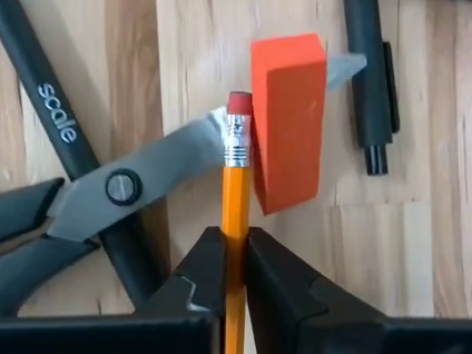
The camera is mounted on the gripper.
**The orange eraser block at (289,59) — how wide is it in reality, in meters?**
0.018

